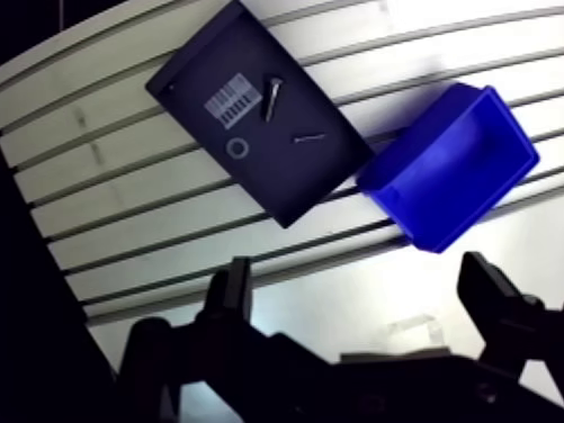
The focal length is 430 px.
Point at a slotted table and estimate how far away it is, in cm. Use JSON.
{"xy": [133, 214], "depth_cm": 48.7}
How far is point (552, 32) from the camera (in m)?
0.398
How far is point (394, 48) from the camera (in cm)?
41.4
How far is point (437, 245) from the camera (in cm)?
42.9
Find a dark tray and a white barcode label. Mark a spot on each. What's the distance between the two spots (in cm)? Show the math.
Dark tray: pixel (291, 180), depth ≈ 46.2 cm
White barcode label: pixel (231, 100), depth ≈ 42.8 cm
Difference across the image ≈ 10.0 cm
Depth difference = 46.2 − 42.8 = 3.4 cm
Total distance = √(difference across the image² + depth difference²) = √(10.0² + 3.4²) = 10.6 cm
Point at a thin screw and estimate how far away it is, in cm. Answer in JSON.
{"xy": [310, 137], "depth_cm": 44.1}
